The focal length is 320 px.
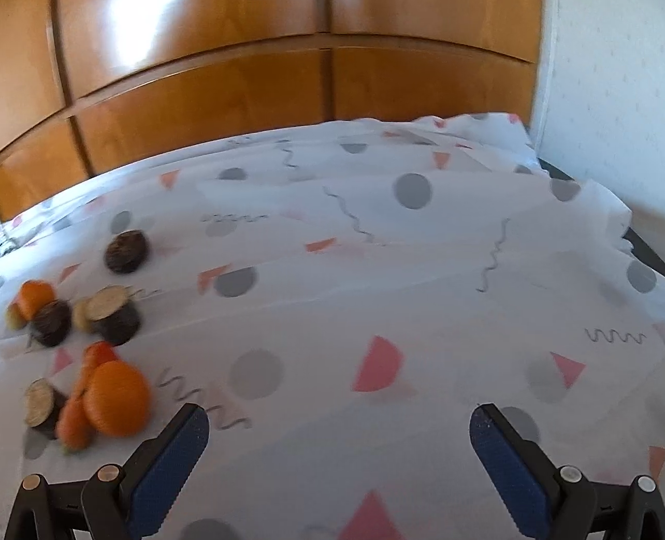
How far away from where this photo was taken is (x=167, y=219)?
0.297 metres

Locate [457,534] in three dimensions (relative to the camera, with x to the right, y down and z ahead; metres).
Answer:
(0.051, 0.105, 0.088)

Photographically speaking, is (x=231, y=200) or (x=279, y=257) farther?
(x=231, y=200)

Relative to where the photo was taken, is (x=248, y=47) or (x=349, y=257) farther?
(x=248, y=47)

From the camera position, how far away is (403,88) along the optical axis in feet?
1.370

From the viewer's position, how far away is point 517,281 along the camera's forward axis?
20.1 centimetres

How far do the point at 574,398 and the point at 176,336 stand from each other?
0.241 metres

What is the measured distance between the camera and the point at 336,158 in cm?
32.2

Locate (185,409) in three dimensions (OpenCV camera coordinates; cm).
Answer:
(-5.2, 4.7, 9.5)

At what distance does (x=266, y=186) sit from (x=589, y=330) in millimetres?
302

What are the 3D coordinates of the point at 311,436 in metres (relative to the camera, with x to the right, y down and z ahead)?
(-0.010, 0.074, 0.129)

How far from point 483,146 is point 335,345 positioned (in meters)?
0.346

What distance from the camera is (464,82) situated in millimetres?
418

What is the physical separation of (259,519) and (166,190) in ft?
1.055

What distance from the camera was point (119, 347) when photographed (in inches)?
6.84

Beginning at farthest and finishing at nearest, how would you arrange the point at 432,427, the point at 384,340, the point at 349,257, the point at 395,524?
the point at 349,257, the point at 384,340, the point at 432,427, the point at 395,524

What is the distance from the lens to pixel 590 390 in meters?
0.131

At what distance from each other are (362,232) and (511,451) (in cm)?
20.6

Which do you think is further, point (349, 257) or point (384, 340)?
point (349, 257)

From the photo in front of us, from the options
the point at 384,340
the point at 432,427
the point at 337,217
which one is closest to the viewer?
the point at 432,427

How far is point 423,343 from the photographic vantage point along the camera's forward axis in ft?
0.550

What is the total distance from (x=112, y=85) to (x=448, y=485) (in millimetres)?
554

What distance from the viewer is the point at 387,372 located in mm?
154
